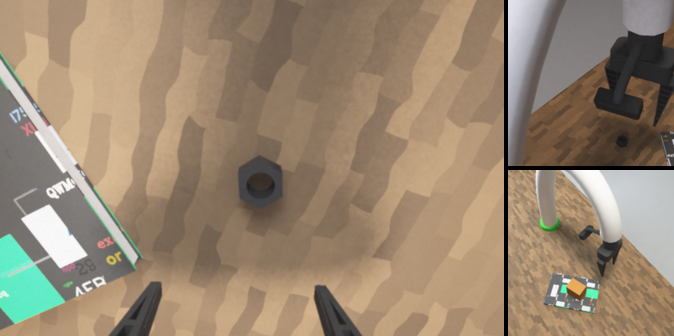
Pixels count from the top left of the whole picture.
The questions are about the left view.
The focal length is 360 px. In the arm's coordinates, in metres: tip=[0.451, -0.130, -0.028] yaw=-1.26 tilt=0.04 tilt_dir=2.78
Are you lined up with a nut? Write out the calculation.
Nut: at (266, 193)
Going straight down, the gripper lands at: (239, 259)
Gap right in the picture ≈ 0.013 m
Gap up in the picture ≈ 0.040 m
Picture right, in the arm's axes = (cos(yaw), sin(yaw)) = (cos(-1.26), sin(-1.26)) = (0.306, -0.952)
Picture up, in the arm's axes = (-sin(yaw), cos(yaw)) = (0.952, 0.306)
Move = gap right × picture right + gap up × picture up = 0.013 × (0.306, -0.952) + 0.040 × (0.952, 0.306) = (0.042, 0.000) m
Target = tip + move = (0.451, -0.130) + (0.042, 0.000) = (0.493, -0.130) m
Distance to move = √(0.042² + 0.000²) = 0.042 m
Lined up (within 0.02 m)? 0.042 ≥ 0.02, so no
